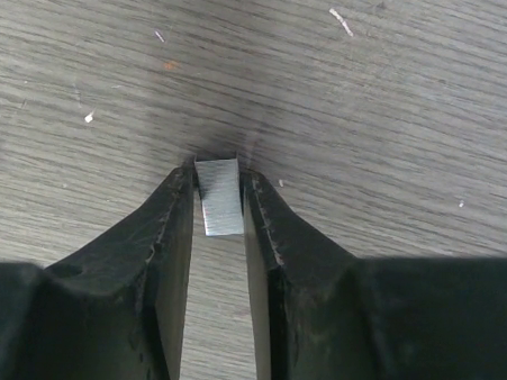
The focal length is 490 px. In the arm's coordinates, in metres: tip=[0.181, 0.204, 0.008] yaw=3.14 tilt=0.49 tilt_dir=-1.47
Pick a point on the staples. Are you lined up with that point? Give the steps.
Staples: at (217, 207)
Where the gripper would land: (217, 184)
Offset right in the picture ≈ 0.001 m
Offset up in the picture ≈ -0.008 m
Picture right, in the arm's axes = (cos(yaw), sin(yaw)) = (cos(3.14), sin(3.14)) = (-1.000, 0.002)
Picture up, in the arm's axes = (-sin(yaw), cos(yaw)) = (-0.002, -1.000)
Move = offset right * picture right + offset up * picture up = 0.001 * (-1.000, 0.002) + (-0.008) * (-0.002, -1.000) = (-0.001, 0.008) m
Target = tip + move = (0.181, 0.204) + (-0.001, 0.008) = (0.180, 0.212) m
Distance to move = sqrt((-0.001)^2 + 0.008^2) = 0.008 m
Lined up (within 0.02 m)? 0.008 < 0.02, so yes
